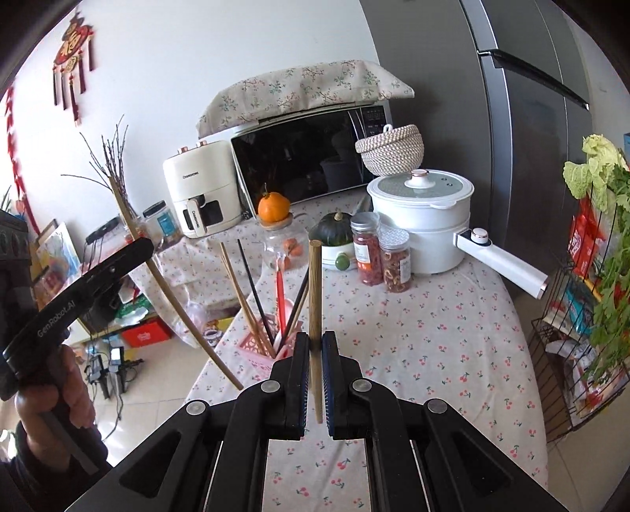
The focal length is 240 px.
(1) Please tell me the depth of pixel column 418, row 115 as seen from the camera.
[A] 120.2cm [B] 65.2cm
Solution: B
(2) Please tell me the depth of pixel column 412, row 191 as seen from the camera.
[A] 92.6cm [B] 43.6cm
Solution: B
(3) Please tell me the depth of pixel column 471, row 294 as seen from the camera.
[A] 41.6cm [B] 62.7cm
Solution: A
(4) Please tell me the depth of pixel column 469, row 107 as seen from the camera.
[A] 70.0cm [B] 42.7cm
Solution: B
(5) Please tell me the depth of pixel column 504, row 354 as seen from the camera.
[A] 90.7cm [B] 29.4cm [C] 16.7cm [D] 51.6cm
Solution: B
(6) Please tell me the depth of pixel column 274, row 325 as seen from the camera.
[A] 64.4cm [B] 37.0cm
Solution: B
